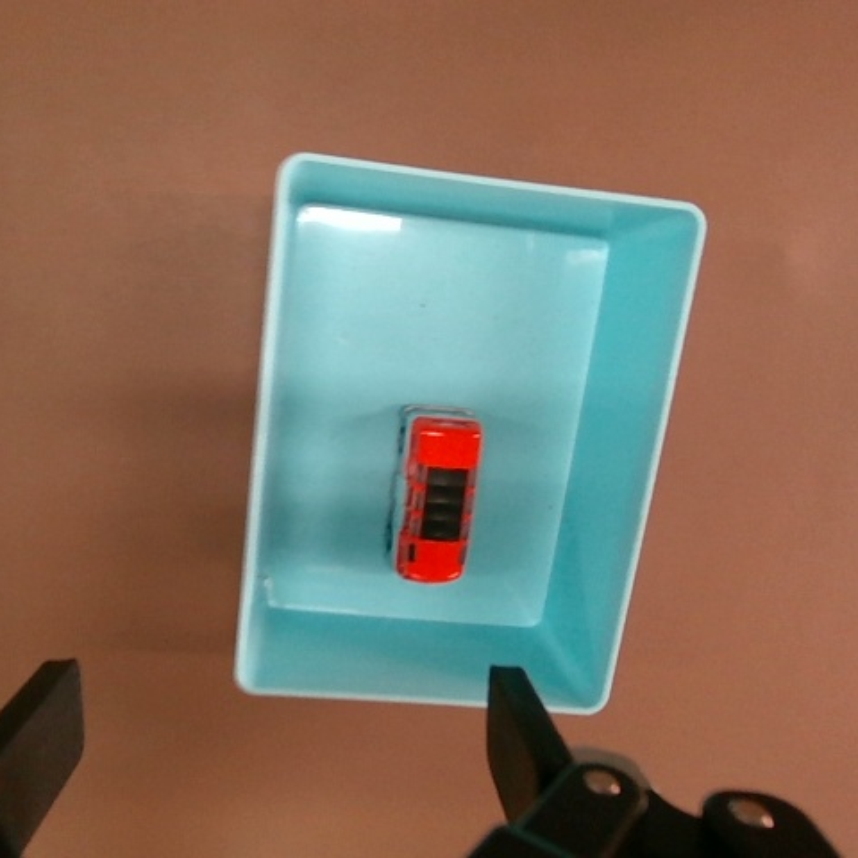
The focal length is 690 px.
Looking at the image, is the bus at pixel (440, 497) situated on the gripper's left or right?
right
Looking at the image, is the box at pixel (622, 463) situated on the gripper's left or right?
right
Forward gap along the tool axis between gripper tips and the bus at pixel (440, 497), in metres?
about 0.286 metres
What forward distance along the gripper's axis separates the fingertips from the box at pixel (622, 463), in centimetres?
about 27.2 centimetres
